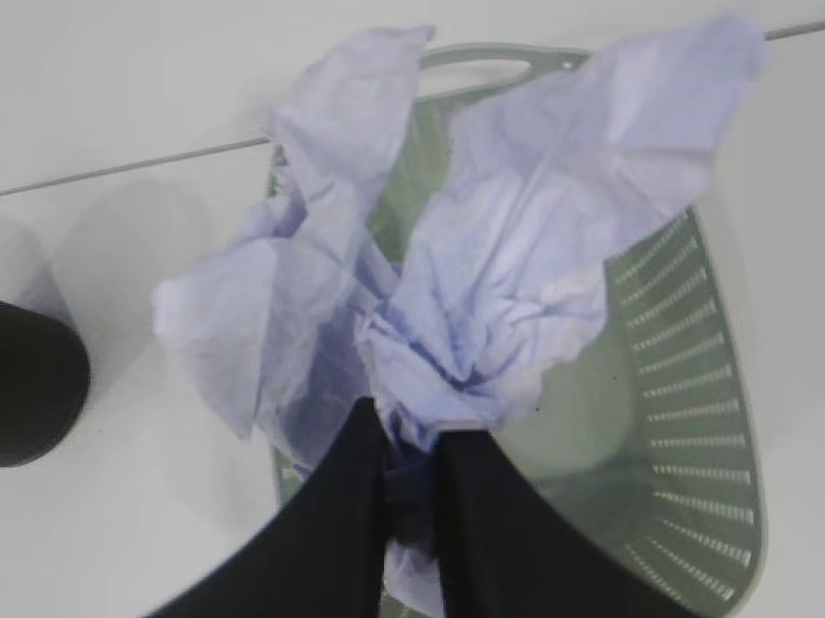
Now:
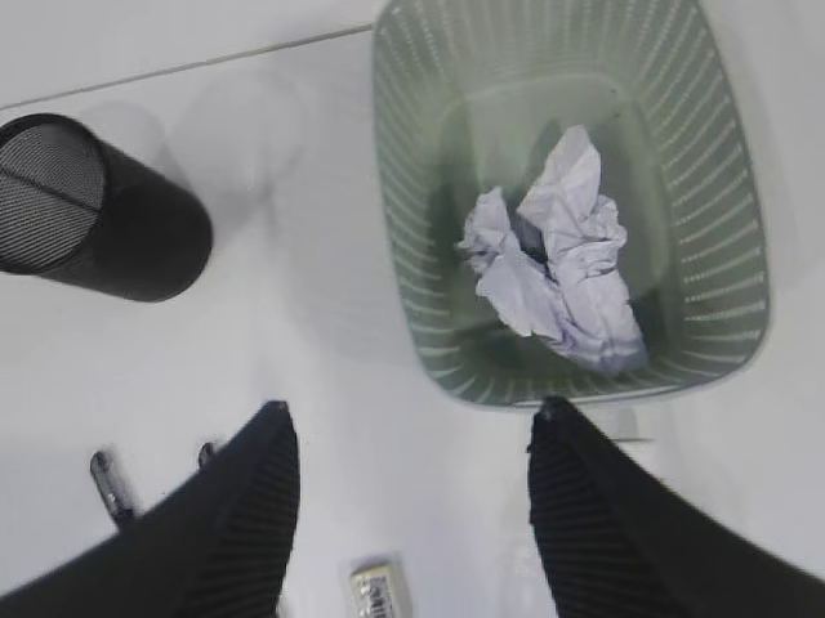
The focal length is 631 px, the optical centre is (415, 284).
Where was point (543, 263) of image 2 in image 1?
hidden
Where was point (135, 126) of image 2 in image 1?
[12, 247]
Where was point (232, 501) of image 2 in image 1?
on the gripper
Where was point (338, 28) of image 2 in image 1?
[251, 138]
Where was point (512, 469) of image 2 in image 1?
out of view
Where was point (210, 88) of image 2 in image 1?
[101, 203]
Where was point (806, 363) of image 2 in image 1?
[803, 547]
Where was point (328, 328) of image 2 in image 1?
[224, 499]
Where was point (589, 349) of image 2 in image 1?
hidden
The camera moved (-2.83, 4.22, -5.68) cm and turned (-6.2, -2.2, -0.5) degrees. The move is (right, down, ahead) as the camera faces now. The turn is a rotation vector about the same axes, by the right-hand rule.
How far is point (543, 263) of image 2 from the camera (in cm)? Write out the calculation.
In image 1: hidden, so can't triangulate
Estimated depth ~ 34.1 cm
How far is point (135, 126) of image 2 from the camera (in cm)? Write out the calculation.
In image 1: (12, 247)
Lens distortion: small
Corrected for the turn = (12, 247) rotated by (6.2, 2.2, 0.5) degrees = (41, 176)
Parallax in x = 41 - 135 = -94 px
Pixels from centre = 41 - 415 = -374 px
Depth = (focal length * move right - pixels from centre * move ahead) / parallax = (631 * (-2.83) - (-374) * (-5.68)) / (-94) = (-1785.73 - 2124.32) / (-94) = -3910.05 / (-94) = 41.6 cm
